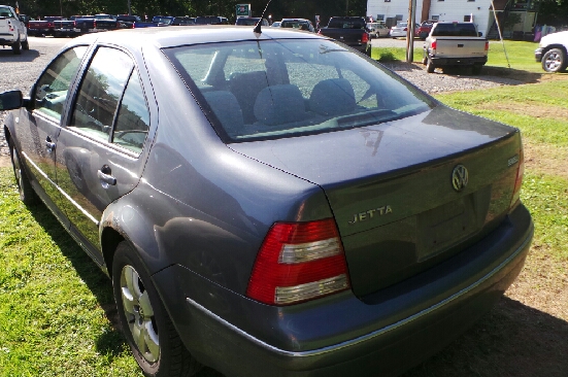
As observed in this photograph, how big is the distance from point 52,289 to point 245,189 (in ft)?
7.43

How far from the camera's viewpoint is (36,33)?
133 feet

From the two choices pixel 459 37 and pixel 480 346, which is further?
pixel 459 37

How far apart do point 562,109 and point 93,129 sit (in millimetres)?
9645

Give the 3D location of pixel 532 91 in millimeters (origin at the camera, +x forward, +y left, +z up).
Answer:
(12317, -5950, 2336)

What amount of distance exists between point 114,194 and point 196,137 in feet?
2.07

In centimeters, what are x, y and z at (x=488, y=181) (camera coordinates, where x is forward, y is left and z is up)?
(237, -94, 3)

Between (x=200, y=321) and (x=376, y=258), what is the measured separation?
74 cm

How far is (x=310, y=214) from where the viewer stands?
178 cm

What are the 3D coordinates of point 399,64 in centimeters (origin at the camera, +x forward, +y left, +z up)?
(1947, -440, 473)

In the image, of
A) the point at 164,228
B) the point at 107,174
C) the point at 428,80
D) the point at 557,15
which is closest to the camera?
the point at 164,228

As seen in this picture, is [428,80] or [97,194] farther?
[428,80]

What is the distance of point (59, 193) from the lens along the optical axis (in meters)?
3.42

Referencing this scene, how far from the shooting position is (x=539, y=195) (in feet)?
16.8

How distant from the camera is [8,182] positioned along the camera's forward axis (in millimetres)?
5612

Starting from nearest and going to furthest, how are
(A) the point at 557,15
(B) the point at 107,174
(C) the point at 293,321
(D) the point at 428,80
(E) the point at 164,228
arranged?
(C) the point at 293,321 < (E) the point at 164,228 < (B) the point at 107,174 < (D) the point at 428,80 < (A) the point at 557,15

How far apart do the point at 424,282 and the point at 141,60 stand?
1.75 meters

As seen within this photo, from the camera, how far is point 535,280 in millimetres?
3576

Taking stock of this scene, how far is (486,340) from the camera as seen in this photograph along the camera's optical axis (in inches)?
116

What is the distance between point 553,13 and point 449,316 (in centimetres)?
6201

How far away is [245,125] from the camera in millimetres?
2337

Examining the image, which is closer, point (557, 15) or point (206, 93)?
point (206, 93)

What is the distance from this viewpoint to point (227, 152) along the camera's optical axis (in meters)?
2.08
